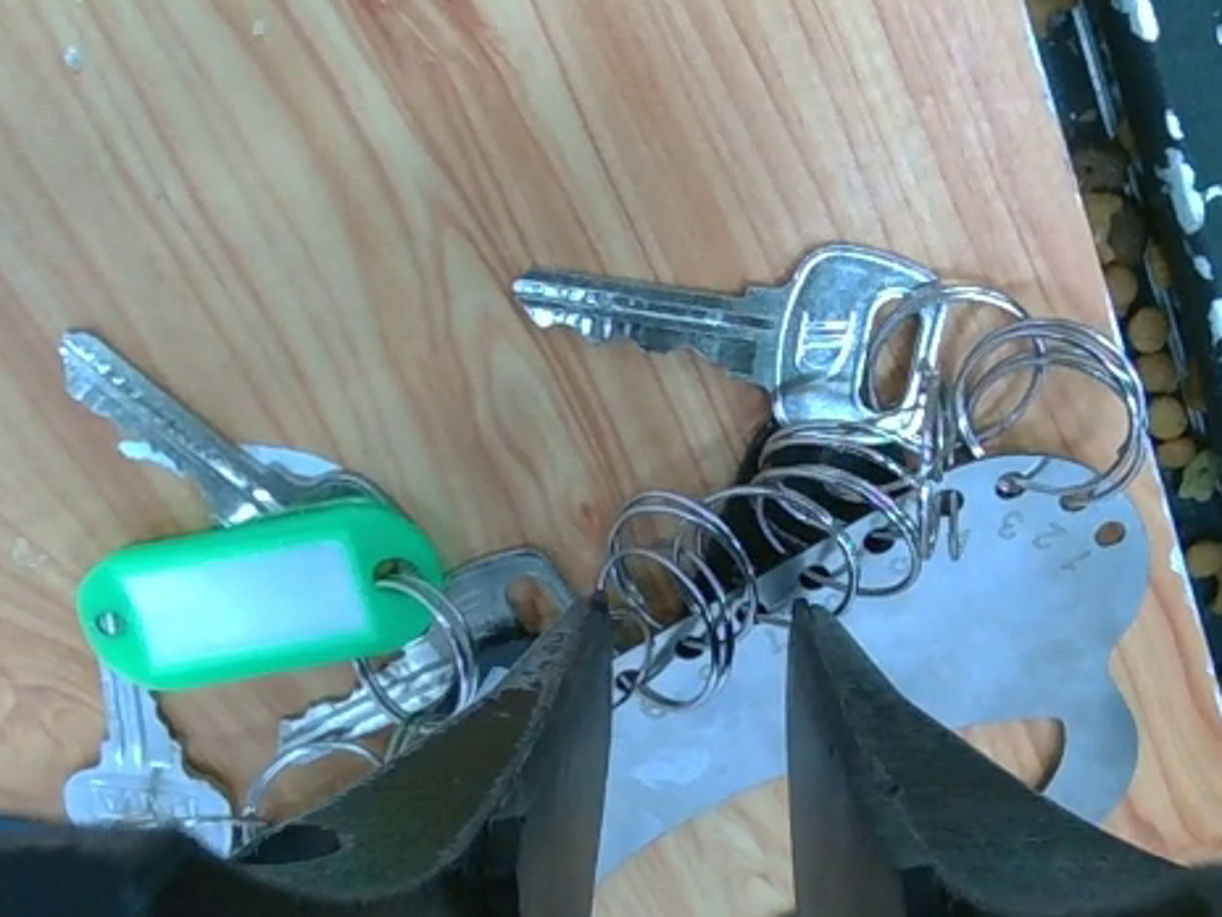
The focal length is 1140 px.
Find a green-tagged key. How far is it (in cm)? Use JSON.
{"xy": [243, 602], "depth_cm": 15.2}
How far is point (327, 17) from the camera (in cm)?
12.5
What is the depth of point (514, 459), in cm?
15.1
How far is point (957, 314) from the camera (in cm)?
14.5
